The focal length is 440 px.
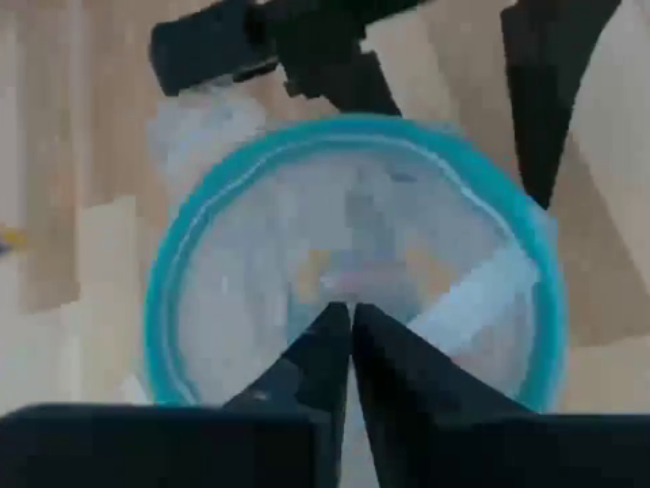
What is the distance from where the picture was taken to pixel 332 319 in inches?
3.65

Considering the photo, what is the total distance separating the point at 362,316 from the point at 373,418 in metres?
0.021

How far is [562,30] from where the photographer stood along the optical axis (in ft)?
0.489

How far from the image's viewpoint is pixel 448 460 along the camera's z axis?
0.167 feet

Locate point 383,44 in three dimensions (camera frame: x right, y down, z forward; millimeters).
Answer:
(33, -111, 246)

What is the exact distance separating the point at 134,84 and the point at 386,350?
0.278m

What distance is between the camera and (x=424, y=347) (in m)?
0.078

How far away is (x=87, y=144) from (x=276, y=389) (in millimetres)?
281

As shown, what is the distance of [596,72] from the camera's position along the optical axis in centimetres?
21.2

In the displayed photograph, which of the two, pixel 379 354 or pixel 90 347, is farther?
pixel 90 347

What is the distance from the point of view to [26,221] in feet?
0.906

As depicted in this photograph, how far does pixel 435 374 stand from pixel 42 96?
0.350 meters

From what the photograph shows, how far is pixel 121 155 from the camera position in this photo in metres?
0.274

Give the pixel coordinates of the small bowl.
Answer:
[350, 258]

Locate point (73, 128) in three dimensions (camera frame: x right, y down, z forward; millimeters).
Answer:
(-171, -79, 292)

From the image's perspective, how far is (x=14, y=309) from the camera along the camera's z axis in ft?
0.848

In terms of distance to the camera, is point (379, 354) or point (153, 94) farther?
point (153, 94)

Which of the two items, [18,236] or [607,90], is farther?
[18,236]
